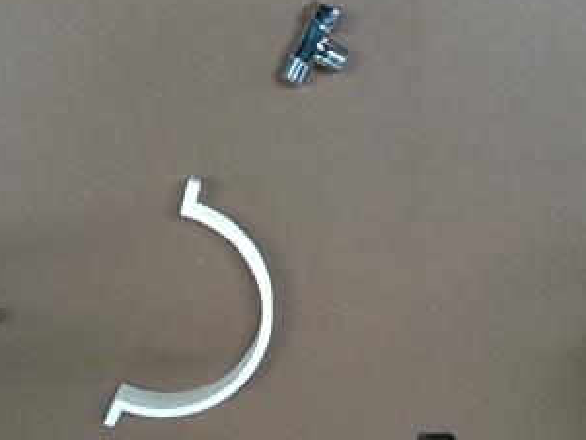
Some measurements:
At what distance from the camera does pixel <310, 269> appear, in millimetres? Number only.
566

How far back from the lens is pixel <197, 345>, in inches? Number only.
22.6

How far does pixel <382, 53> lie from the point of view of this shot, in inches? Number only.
21.2

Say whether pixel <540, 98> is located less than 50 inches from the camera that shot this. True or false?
True.

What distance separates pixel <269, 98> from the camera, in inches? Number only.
21.3

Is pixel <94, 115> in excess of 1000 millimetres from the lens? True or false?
False.

